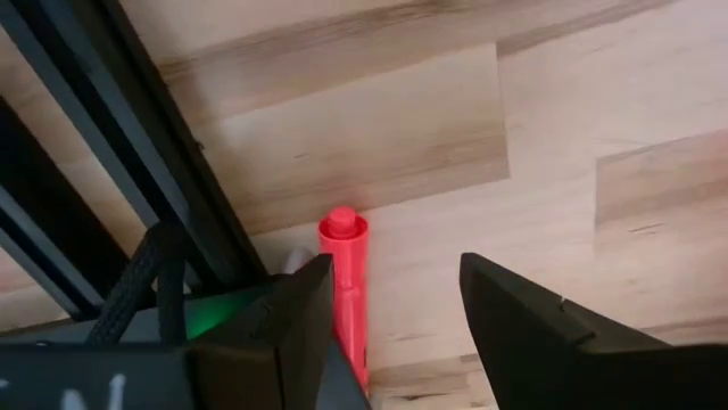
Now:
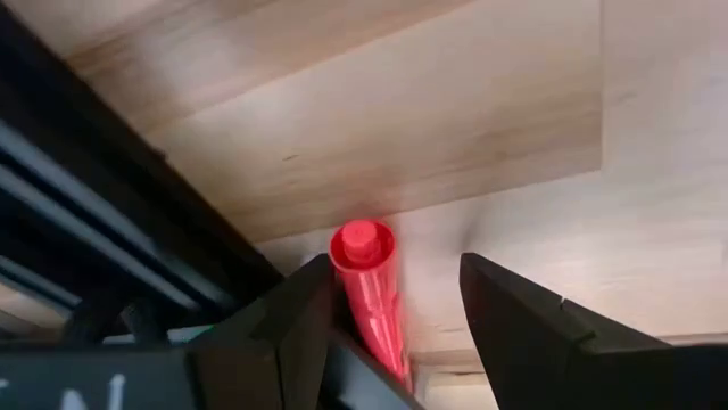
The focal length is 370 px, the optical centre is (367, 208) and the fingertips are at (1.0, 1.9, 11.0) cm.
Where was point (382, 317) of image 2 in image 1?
[353, 297]
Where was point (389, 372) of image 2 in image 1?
[354, 372]
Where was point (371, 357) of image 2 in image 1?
[341, 351]
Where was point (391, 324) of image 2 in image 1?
[360, 313]
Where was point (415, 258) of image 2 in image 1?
[378, 253]
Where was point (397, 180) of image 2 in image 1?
[371, 179]
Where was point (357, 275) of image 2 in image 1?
[339, 245]
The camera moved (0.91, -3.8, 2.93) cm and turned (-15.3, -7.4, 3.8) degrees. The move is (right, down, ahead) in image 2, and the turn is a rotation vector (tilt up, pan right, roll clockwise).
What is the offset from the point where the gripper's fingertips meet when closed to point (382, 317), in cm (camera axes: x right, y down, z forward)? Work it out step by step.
In image 1: (353, 297)
Lens distortion: small
With the camera's turn undone = (353, 297) rotated by (15.3, 7.4, -3.8) degrees = (403, 196)
Shift in y = 196 - 317 = -121 px
Pixels from centre = 196 - 208 = -12 px
Depth = (focal length * move down - pixels from centre * move ahead) / shift = (370 * (-3.8) - (-12) * 2.93) / (-121) = (-1406 - (-35.16)) / (-121) = -1370.84 / (-121) = 11.3 cm
Right of the camera = (x - centre x) * depth / focal length = (382 - 367) * 11.3 / 370 = 0.5 cm
Down from the camera = (y - centre y) * depth / focal length = (317 - 208) * 11.3 / 370 = 3.3 cm
From the fingertips = (right, down, depth) - fingertips = (0.5, 3.3, 11.3) - (1.0, 1.9, 11.0) = (-0.5, 1.4, 0.3) cm
Would closing now pinch that exact spot? maybe
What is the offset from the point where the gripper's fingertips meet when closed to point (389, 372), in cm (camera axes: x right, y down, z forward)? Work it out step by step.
In image 1: (354, 372)
Lens distortion: small
With the camera's turn undone = (354, 372) rotated by (15.3, 7.4, -3.8) degrees = (408, 263)
Shift in y = 263 - 372 = -109 px
Pixels from centre = 263 - 208 = 55 px
Depth = (focal length * move down - pixels from centre * move ahead) / shift = (370 * (-3.8) - 55 * 2.93) / (-109) = (-1406 - 161.15) / (-109) = -1567.15 / (-109) = 14.4 cm
Right of the camera = (x - centre x) * depth / focal length = (389 - 367) * 14.4 / 370 = 0.9 cm
Down from the camera = (y - centre y) * depth / focal length = (372 - 208) * 14.4 / 370 = 6.4 cm
From the fingertips = (right, down, depth) - fingertips = (0.9, 6.4, 14.4) - (1.0, 1.9, 11.0) = (-0.1, 4.5, 3.4) cm
Would closing now pinch that exact spot? no
